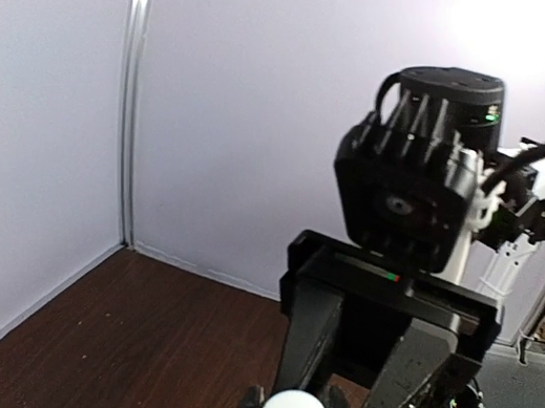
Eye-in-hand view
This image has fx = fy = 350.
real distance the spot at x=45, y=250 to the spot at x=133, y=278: 8in.
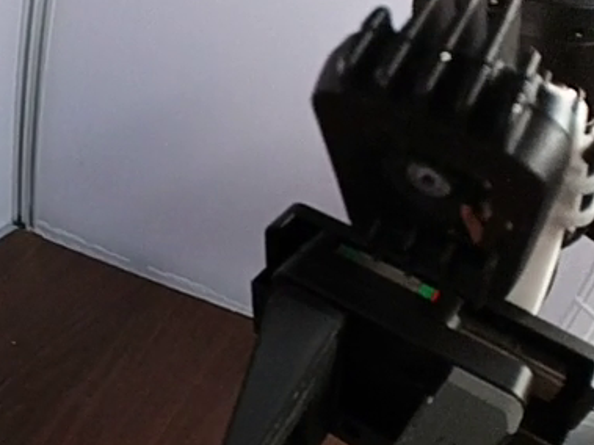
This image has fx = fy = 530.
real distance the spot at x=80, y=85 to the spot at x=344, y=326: 28in.
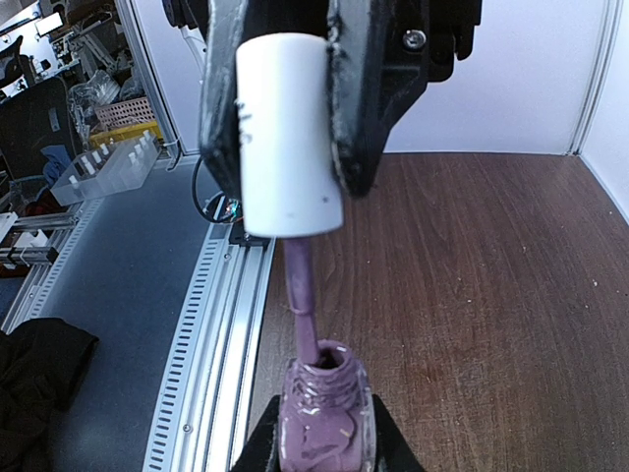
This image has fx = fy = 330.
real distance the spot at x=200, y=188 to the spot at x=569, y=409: 29in.
